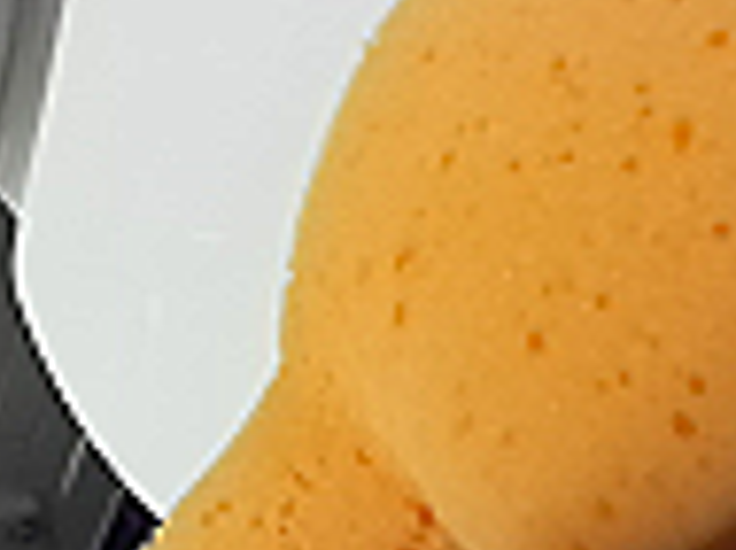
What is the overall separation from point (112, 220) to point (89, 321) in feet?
0.212

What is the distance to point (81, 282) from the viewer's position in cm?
43.2

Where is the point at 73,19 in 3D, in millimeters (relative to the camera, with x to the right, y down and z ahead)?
(-181, -158, 430)

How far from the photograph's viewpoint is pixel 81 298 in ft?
1.416

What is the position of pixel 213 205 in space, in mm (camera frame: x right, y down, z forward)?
(-82, -37, 368)

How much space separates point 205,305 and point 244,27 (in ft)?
0.482

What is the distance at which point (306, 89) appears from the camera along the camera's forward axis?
32.9cm

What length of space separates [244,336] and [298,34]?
0.500ft

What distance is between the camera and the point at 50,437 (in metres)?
1.056

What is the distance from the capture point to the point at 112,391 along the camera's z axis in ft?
1.357

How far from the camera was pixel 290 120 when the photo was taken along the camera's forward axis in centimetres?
33.5

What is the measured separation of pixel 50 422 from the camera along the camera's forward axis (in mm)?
1039

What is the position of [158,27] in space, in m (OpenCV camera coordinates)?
(-0.117, -0.139, 0.389)

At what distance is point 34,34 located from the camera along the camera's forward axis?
20.70 inches

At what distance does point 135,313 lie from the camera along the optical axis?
1.324 ft

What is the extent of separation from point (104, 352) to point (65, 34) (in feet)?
0.655

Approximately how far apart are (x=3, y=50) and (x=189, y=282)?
0.292 meters
